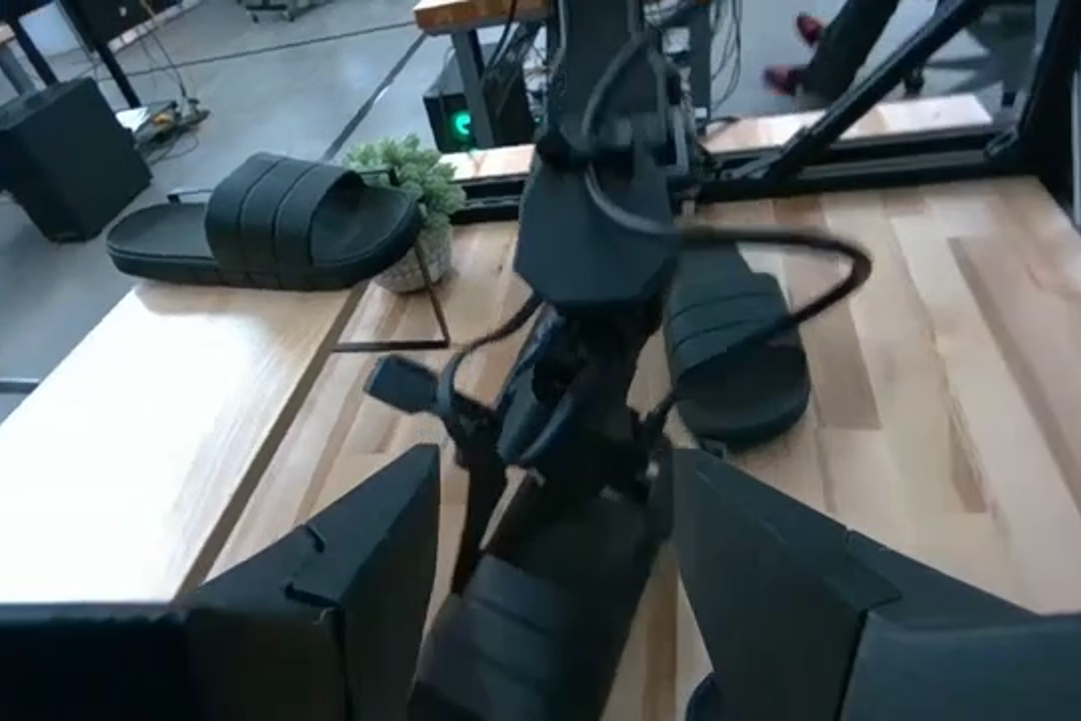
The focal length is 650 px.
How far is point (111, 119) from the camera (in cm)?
333.0
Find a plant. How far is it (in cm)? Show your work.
Pixel: (425, 177)
Edges: (373, 142), (455, 210)
Apparent span = sqrt((455 - 373)^2 + (210 - 142)^2) = 107 px
Real span: about 10.1 cm
Depth = focal length * real span / apparent span = 650 * 10.1 / 107 = 61.4 cm
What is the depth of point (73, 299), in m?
2.695
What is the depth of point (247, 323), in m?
0.437
